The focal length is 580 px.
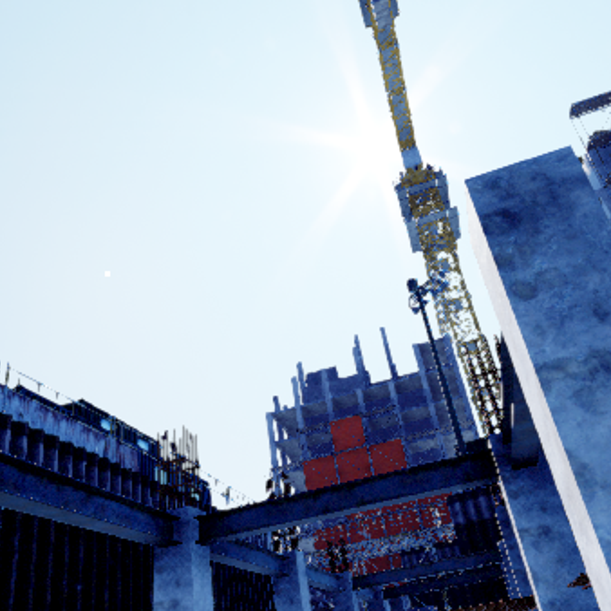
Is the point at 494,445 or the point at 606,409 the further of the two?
the point at 494,445

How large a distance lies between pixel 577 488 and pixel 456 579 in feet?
66.8

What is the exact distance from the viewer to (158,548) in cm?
813

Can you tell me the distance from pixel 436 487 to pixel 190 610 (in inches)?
148

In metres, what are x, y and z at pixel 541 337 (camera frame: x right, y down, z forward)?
(1.17, 0.17, 2.85)

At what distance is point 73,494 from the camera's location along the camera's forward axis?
638 cm

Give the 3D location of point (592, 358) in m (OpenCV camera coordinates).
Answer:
(1.36, 0.27, 2.73)

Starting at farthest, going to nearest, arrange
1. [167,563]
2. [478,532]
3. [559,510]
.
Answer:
[478,532] > [167,563] > [559,510]

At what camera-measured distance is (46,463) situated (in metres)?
12.7

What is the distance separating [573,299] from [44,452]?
12698mm

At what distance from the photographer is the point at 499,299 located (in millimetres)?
3307

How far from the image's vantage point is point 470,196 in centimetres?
341

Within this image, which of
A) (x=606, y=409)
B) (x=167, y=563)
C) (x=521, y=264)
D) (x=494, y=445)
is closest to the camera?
(x=606, y=409)

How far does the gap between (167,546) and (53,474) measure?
9.05 feet

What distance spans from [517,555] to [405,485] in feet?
16.3

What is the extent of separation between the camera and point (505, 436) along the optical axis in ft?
23.5

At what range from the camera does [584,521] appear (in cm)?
251

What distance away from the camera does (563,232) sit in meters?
3.11

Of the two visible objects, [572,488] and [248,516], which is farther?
[248,516]

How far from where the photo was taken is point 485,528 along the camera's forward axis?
2272 cm

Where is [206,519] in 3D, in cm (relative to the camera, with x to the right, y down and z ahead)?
(-148, 325, 841)

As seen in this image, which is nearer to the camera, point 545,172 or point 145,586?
point 545,172

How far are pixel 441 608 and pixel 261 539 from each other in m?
15.2
